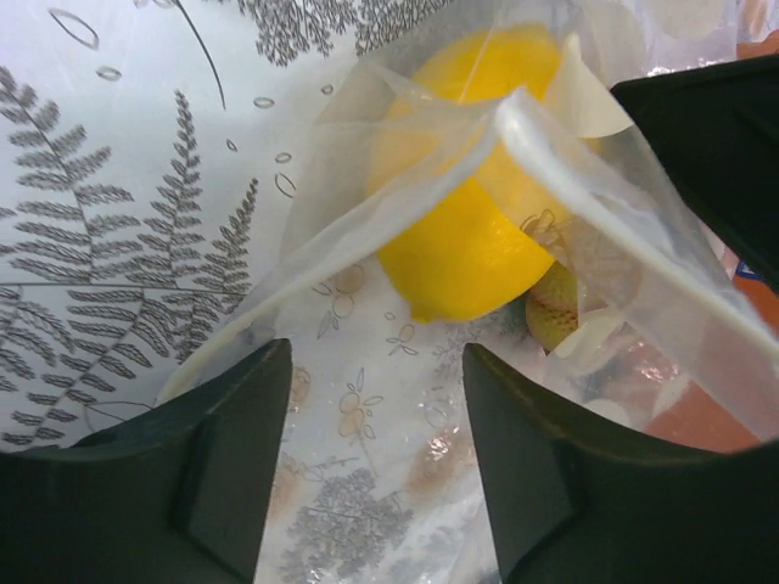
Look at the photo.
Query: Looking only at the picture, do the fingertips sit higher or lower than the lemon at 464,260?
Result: lower
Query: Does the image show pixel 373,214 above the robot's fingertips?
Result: yes
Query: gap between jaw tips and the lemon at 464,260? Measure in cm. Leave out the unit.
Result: 4.0
